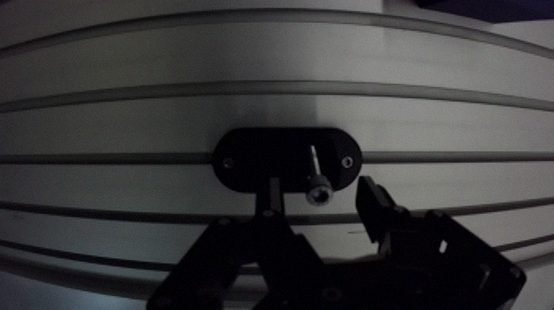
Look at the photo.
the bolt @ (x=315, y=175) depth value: 184 millimetres.
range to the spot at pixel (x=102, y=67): 206 millimetres.
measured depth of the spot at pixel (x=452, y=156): 228 millimetres.
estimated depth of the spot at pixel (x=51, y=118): 218 millimetres.
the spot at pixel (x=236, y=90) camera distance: 216 millimetres.
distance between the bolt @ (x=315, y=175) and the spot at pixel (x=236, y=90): 82 millimetres.
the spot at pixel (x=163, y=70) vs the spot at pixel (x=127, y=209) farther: The spot at pixel (x=127, y=209).
